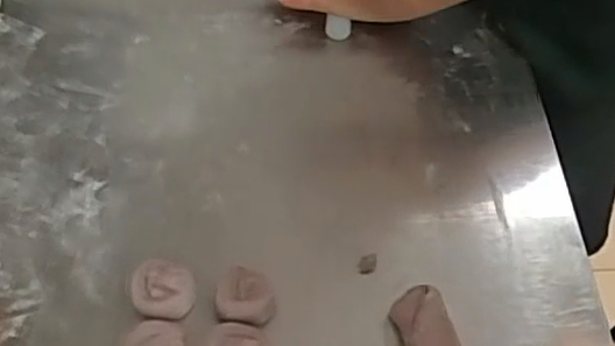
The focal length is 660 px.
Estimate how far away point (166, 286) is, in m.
0.543
